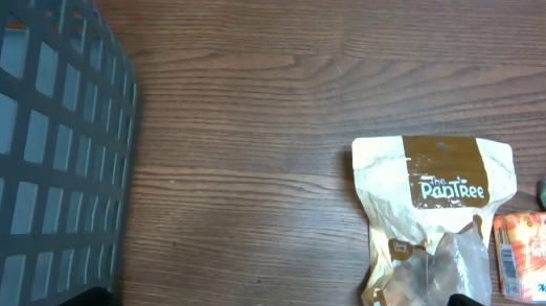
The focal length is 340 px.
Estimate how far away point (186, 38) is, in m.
0.352
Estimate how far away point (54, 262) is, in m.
0.202
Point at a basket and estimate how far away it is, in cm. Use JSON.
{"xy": [27, 157], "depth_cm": 16.8}
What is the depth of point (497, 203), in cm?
28.4
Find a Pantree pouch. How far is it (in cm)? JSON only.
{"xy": [434, 210], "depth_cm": 27.4}
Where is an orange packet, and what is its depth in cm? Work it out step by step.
Location: (536, 256)
Edges: (530, 212), (543, 302)
Size in the image = √((543 − 530)² + (302 − 212)²) = 91 px
Physical size ≈ 7.6 cm
Depth = focal length × physical size ÷ size in the image = 340 × 7.6 ÷ 91 = 28.4 cm
